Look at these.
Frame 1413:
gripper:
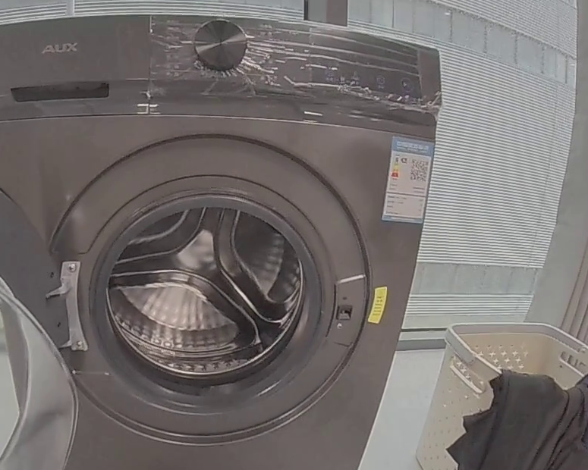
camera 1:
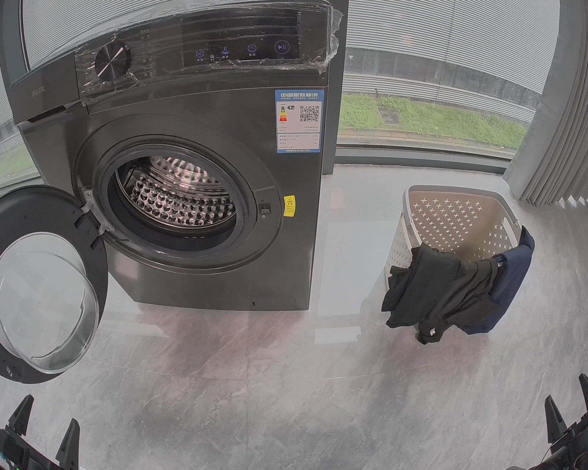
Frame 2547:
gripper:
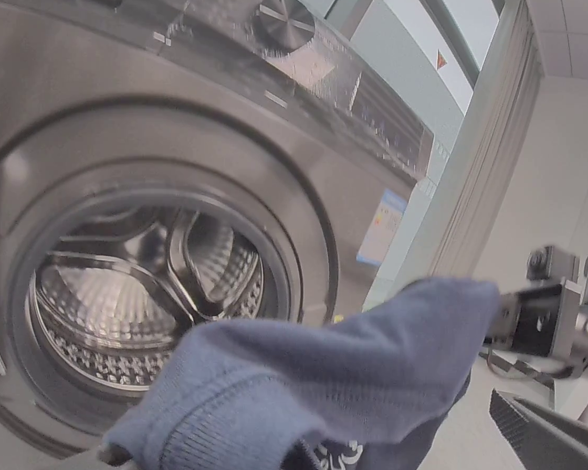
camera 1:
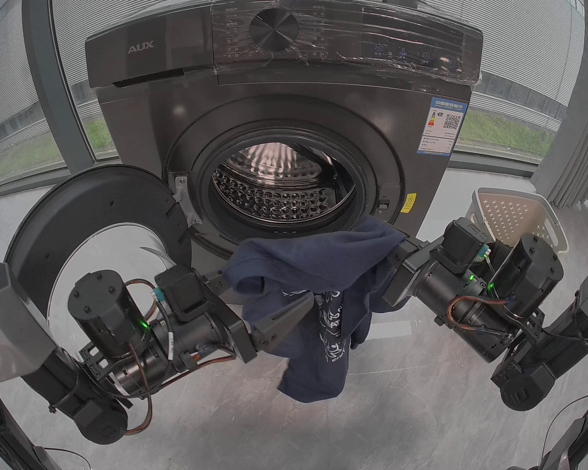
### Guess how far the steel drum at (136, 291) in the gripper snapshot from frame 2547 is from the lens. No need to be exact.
52 centimetres.

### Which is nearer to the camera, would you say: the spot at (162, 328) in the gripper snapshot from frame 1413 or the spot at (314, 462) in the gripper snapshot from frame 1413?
The spot at (314, 462) in the gripper snapshot from frame 1413.

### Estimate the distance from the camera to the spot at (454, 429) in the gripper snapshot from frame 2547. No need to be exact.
85 centimetres.

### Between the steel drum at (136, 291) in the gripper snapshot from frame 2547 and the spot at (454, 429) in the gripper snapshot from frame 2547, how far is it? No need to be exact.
126 centimetres.

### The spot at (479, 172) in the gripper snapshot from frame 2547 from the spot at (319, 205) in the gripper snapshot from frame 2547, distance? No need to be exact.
169 centimetres.

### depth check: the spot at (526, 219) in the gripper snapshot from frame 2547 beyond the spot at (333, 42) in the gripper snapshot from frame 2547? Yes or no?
Yes.

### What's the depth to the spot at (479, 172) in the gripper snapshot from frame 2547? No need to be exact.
150 centimetres.

